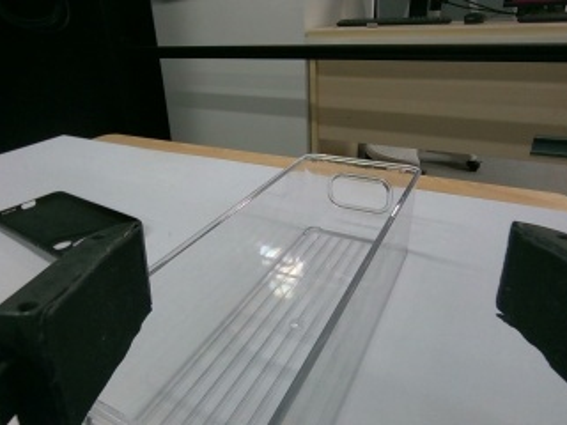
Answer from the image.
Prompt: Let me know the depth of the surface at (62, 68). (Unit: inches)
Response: Along the camera's viewing axis, the surface at (62, 68) is 58.0 in out.

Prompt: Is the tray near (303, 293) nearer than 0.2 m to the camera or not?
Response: no

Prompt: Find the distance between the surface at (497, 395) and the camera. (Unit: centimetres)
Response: The camera is separated from the surface at (497, 395) by 20.0 cm.

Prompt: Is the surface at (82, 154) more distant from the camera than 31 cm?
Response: yes

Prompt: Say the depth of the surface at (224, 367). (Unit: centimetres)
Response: The depth of the surface at (224, 367) is 22.4 cm.

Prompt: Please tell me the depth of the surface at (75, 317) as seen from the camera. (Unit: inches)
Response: From where the picture was taken, the surface at (75, 317) is about 2.5 in away.

